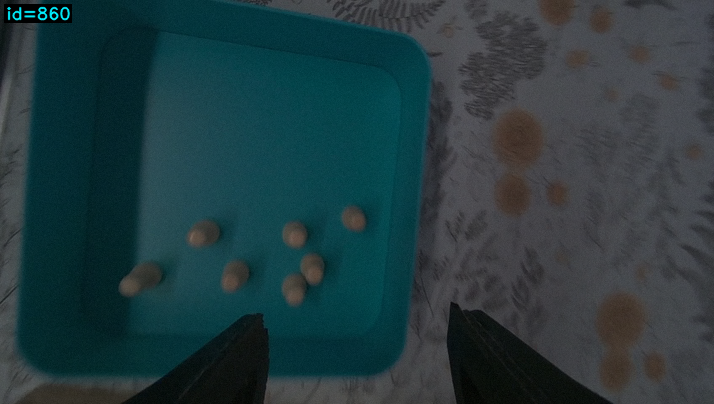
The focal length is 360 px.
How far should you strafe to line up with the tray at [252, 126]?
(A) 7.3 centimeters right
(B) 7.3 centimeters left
B
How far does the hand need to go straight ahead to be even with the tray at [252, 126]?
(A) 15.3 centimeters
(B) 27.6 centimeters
A
